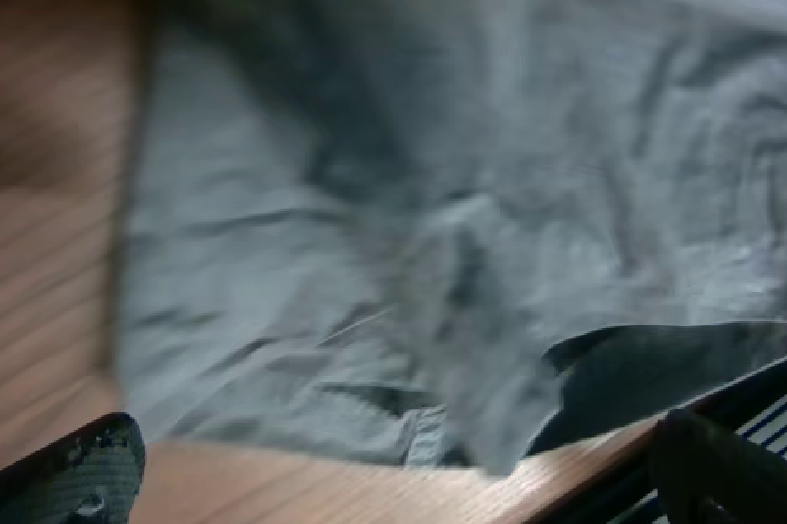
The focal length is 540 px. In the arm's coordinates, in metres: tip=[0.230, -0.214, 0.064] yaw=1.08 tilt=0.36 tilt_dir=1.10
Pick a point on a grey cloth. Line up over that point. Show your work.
Grey cloth: pixel (487, 162)
Where the gripper would land: (308, 260)
Error right in the image ≈ 0.057 m
Error up in the image ≈ 0.026 m
Image right, in the arm's axes = (cos(yaw), sin(yaw)) = (cos(1.08), sin(1.08)) = (0.471, 0.882)
Image up, in the arm's axes = (-sin(yaw), cos(yaw)) = (-0.882, 0.471)
Move = error right × image right + error up × image up = 0.057 × (0.471, 0.882) + 0.026 × (-0.882, 0.471) = (0.004, 0.063) m
New position = tip + move = (0.230, -0.214) + (0.004, 0.063) = (0.234, -0.151) m
Length of the move = √(0.004² + 0.063²) = 0.063 m
Already lined up (within 0.02 m)? 0.063 ≥ 0.02, so no
